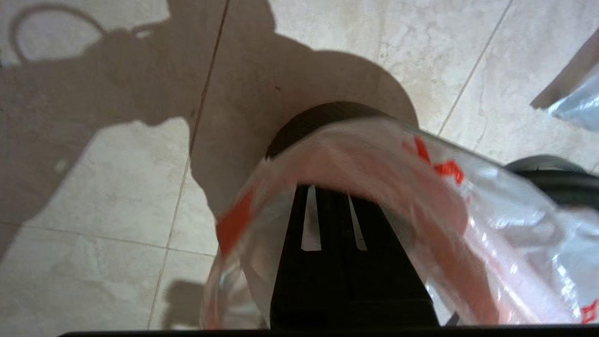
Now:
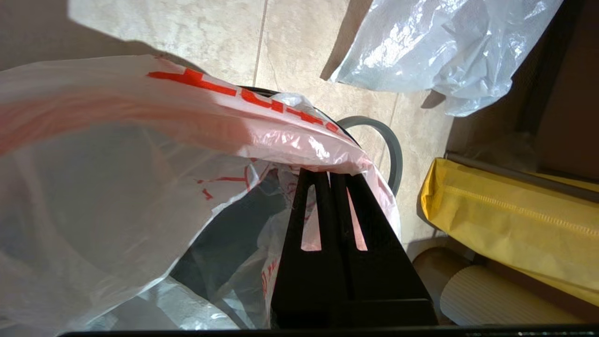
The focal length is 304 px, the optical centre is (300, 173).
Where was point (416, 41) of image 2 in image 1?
out of view
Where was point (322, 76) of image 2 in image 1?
[532, 103]
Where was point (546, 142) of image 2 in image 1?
out of view
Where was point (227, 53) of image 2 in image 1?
[444, 62]
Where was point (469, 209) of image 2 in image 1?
out of view
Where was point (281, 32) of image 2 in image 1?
[507, 48]
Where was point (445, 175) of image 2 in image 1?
out of view
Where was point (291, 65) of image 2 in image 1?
[503, 86]
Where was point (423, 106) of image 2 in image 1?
out of view
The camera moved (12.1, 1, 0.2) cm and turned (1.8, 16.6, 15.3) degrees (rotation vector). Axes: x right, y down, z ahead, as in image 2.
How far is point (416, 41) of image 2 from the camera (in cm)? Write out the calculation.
In image 1: out of view, so can't triangulate
Depth ≈ 46.2 cm
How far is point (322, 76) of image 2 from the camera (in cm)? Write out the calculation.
In image 1: (532, 103)
Lens distortion: small
With the camera's turn undone = (532, 103) rotated by (-1.8, -16.6, -15.3) degrees = (395, 83)
Shift in x = 395 − 322 = 73 px
Pixels from centre = 395 − 300 = 95 px
Depth = (focal length × move right − pixels from centre × move ahead) / shift = (304 × 12.1 − 95 × 0.2) / 73 = (3678.4 − 19) / 73 = 3659.4 / 73 = 50.1 cm
